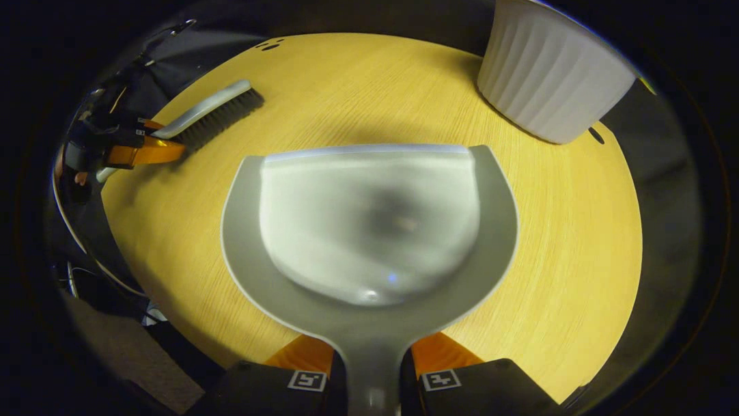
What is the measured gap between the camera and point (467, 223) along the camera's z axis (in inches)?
6.27

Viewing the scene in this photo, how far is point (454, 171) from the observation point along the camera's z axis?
0.169 meters

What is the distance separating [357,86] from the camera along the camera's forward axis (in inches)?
11.36

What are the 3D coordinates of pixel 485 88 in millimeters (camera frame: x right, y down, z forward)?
(179, -217, 259)

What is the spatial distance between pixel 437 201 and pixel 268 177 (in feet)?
0.476

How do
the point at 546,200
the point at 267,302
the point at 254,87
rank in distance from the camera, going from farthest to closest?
the point at 254,87, the point at 546,200, the point at 267,302

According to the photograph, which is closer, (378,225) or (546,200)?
(378,225)

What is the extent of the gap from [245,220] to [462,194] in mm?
175

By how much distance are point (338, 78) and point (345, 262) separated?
32.5 centimetres

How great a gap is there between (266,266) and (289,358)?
8.5 centimetres

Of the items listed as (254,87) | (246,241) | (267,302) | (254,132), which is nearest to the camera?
(267,302)

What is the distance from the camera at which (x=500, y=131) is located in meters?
0.249

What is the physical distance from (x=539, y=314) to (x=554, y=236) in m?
0.104

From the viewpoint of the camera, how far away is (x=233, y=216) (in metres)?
0.142

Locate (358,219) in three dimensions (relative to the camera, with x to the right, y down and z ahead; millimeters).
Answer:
(-8, 10, 170)

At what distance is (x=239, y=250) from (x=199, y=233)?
0.419 feet

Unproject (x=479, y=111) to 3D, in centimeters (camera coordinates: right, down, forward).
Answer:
(16.0, -16.4, 26.4)

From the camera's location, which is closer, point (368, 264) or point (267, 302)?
point (267, 302)

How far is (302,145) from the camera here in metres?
0.241

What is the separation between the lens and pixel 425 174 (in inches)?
6.74

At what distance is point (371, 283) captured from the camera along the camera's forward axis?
15.2cm

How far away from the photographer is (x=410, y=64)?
320mm
